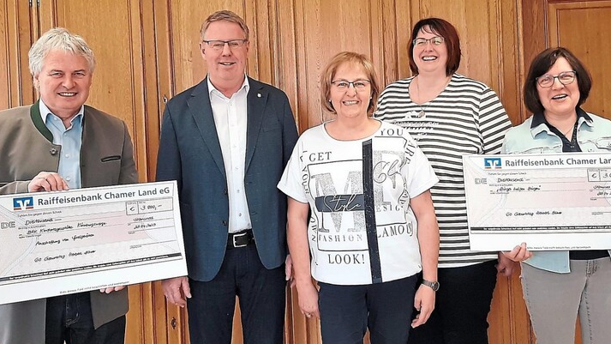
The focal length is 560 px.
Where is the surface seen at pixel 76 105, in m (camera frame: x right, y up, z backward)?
(-0.73, 0.21, -1.79)

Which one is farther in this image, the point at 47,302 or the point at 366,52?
the point at 366,52

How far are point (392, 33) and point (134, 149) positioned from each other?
1.36 m

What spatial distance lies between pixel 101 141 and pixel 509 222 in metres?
1.43

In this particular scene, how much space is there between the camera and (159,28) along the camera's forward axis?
8.85 ft

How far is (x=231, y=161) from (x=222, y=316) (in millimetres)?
578

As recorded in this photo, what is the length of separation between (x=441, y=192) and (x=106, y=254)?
122 centimetres

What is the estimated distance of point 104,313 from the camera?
1.80 metres

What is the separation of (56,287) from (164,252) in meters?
0.34

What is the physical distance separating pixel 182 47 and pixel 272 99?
0.76 metres

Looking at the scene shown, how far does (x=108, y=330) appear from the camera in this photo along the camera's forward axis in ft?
6.03

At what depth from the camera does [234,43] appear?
2.09 meters

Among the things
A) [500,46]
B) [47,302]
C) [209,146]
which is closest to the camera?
[47,302]

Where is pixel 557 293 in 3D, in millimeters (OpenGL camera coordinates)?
(880, -425, -1953)

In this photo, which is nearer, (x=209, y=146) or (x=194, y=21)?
(x=209, y=146)

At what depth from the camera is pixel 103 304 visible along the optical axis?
180 centimetres

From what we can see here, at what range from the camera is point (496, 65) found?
2629 millimetres

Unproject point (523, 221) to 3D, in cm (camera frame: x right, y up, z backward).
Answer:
(77, -18, -197)

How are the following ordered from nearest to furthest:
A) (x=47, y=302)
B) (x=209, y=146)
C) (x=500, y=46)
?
(x=47, y=302)
(x=209, y=146)
(x=500, y=46)

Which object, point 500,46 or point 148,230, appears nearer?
point 148,230

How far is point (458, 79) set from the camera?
226 centimetres

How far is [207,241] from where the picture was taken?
6.69 ft

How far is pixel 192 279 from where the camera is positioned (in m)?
2.09
